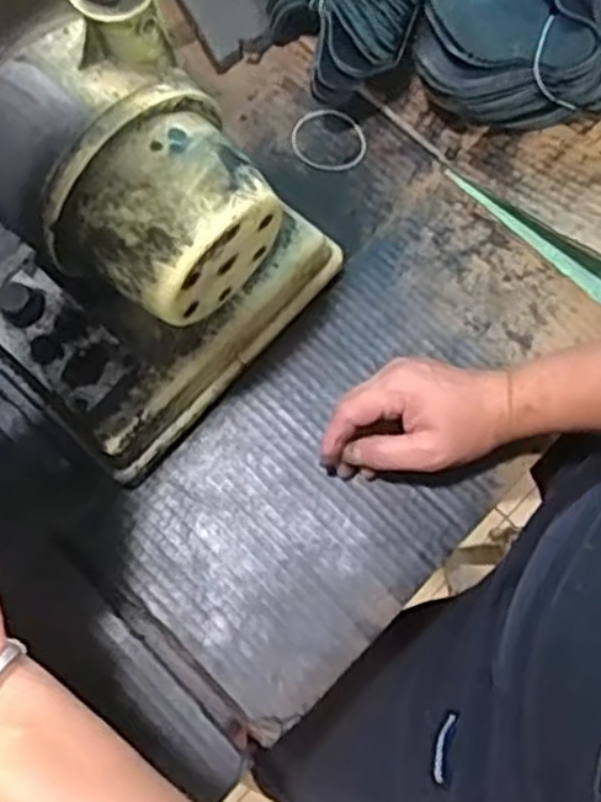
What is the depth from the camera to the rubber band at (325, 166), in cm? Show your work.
Opposite edges: (289, 142), (367, 142)
Physical size across the view ≈ 6.0 cm
Apparent size = 367 - 289 = 78 px
Focal length ≈ 810 px
Distance from the camera = focal length × physical size / apparent size = 810 × 6.0 / 78 = 62.3 cm
